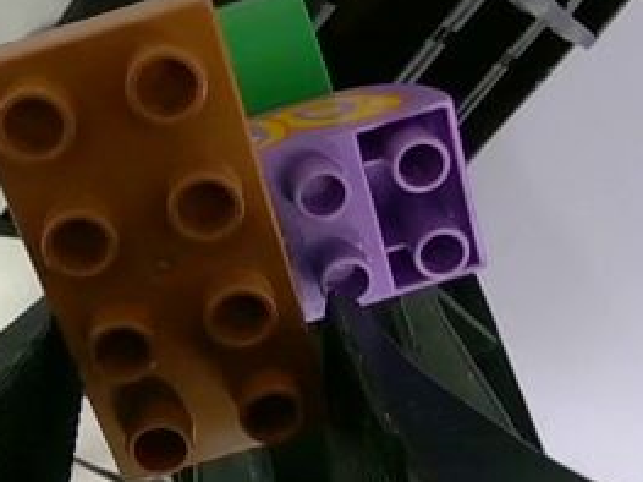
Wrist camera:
> In the camera view, does sliding the orange brick at <108, 116> toward the small purple lego at <365, 165> mean moving it left or right?
right
> Should I tell a person facing the camera to turn to their right from the orange brick at <108, 116> to find the small purple lego at <365, 165>?
no
